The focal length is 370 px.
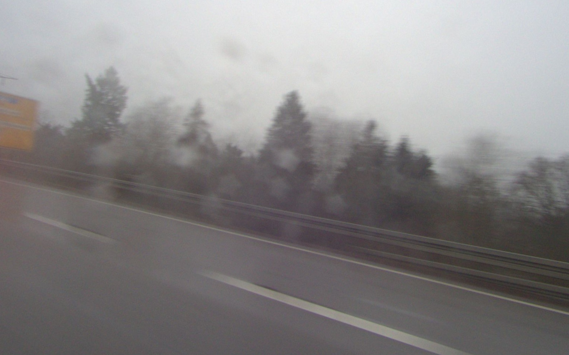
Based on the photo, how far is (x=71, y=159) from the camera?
84.3 ft

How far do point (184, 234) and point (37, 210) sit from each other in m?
21.2

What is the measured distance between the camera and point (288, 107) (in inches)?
2167

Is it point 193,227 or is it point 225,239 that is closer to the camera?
point 225,239

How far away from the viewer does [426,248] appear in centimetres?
794

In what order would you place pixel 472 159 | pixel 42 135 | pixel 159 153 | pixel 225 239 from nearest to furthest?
pixel 225 239
pixel 159 153
pixel 472 159
pixel 42 135

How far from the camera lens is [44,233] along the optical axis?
24.7 metres

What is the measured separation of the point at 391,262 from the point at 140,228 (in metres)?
5.80

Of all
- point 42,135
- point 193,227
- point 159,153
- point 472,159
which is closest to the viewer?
point 193,227

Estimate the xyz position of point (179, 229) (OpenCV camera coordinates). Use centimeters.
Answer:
(-264, 125, 926)

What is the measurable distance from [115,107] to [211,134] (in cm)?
3561

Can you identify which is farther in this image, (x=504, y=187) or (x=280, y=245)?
(x=504, y=187)

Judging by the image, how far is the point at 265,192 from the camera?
67.4ft

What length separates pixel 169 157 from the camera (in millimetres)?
19603

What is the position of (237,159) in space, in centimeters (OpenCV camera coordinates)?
(-421, -158, 3306)

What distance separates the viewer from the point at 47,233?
81.4 ft

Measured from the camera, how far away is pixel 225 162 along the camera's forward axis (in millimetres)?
27659

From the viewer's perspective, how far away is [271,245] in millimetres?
8820

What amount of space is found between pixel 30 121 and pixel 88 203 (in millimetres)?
16700

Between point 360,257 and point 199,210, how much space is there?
18346mm

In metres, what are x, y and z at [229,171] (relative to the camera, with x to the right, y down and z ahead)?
(-4.16, -0.39, 27.94)

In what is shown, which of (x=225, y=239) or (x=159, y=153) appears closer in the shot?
(x=225, y=239)

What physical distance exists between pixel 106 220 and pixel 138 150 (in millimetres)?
11218
